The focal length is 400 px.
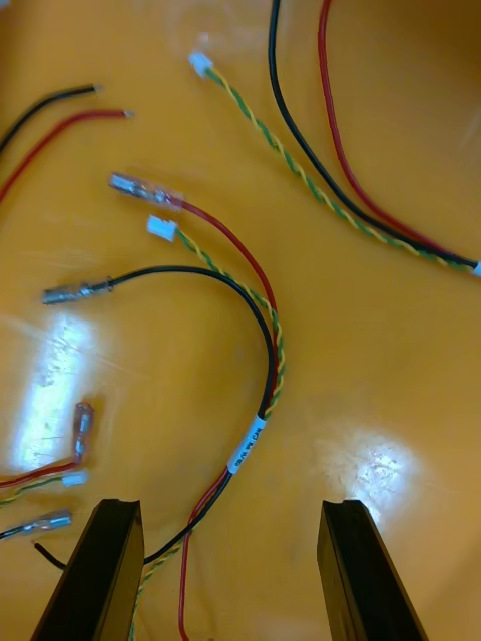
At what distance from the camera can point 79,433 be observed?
13.5cm

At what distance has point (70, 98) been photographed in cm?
10.9

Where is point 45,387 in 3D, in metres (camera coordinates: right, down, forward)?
(-0.063, 0.023, 0.134)

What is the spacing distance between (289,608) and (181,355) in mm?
125

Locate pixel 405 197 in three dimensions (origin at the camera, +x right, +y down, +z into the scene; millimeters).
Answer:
(52, -37, 119)

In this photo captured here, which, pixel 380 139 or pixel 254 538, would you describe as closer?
pixel 380 139

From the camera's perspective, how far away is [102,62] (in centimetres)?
10.7

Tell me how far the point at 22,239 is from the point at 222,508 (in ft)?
0.39

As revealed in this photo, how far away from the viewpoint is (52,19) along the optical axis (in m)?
0.10

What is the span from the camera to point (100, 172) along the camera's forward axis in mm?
115

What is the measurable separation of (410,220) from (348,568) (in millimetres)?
96

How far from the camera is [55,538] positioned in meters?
0.15

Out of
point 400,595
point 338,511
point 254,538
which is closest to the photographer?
point 400,595

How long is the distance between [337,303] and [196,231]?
50 mm

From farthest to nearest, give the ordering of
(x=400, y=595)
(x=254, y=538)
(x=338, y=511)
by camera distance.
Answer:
(x=254, y=538), (x=338, y=511), (x=400, y=595)

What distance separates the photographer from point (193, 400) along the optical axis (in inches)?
5.40

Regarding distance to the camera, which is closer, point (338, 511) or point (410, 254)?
point (338, 511)

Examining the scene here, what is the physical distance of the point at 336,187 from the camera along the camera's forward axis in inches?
4.59

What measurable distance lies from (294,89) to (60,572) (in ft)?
0.64

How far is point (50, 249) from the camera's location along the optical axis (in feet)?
0.40

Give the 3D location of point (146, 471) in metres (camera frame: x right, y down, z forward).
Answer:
(-0.031, 0.056, 0.145)

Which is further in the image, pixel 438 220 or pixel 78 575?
pixel 438 220

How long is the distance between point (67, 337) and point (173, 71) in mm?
86
